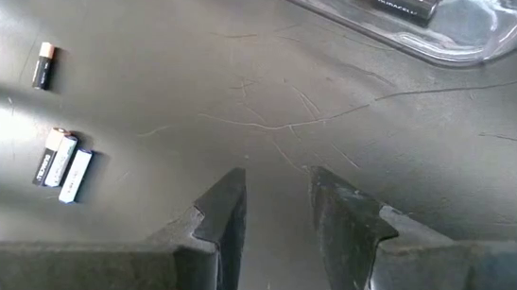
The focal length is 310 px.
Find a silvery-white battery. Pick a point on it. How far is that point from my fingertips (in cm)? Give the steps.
Where the fingertips would meet: pixel (273, 180), depth ≈ 10.9 cm
Silvery-white battery: pixel (77, 169), depth ≈ 23.5 cm
Ahead = object depth - fingertip depth = 23.5 - 10.9 = 12.6 cm
Right of the fingertips ≈ -13.8 cm
Down from the fingertips ≈ 1.3 cm
Distance = sqrt(ahead^2 + right^2 + down^2) = sqrt(12.6^2 + (-13.8)^2 + 1.3^2) = 18.7 cm
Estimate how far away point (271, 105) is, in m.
0.178
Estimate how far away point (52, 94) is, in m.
0.281
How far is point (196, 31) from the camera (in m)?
0.214
